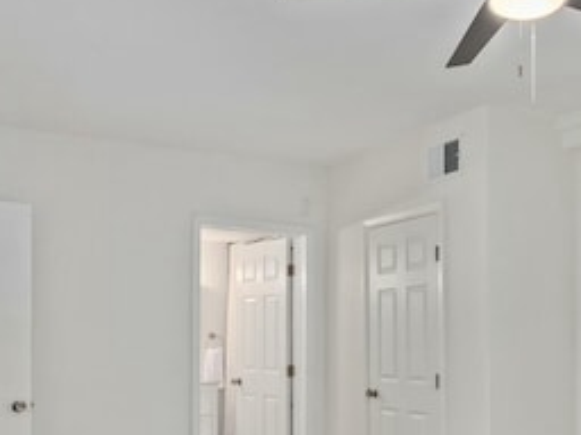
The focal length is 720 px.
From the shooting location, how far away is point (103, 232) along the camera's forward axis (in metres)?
4.66

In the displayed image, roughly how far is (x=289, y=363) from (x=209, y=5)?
118 inches

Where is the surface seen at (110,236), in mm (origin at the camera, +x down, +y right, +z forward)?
(139, -1031, 4669)

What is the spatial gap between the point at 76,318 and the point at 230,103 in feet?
5.21

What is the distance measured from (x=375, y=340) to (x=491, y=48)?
2.20m

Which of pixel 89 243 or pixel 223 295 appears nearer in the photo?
pixel 89 243

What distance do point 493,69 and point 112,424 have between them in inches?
119

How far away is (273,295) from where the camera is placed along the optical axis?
553 centimetres

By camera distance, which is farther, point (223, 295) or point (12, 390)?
point (223, 295)

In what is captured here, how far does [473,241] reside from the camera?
3821 mm

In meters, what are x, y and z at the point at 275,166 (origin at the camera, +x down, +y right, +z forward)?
(-0.34, -0.07, 5.19)

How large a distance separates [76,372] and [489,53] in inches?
117

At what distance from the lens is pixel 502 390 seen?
12.0ft

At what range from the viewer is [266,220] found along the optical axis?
5.09 m

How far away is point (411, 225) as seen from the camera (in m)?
4.36

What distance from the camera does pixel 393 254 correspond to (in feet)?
14.9

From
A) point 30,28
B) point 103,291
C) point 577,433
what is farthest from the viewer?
point 103,291

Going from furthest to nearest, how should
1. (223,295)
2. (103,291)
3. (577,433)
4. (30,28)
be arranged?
(223,295)
(103,291)
(577,433)
(30,28)

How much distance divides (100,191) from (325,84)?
1.71 meters

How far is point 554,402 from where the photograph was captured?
382cm

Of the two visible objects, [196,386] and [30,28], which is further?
[196,386]

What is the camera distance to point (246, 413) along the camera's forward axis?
5771mm

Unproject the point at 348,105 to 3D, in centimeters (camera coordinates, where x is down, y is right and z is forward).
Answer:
(-59, 33, 397)
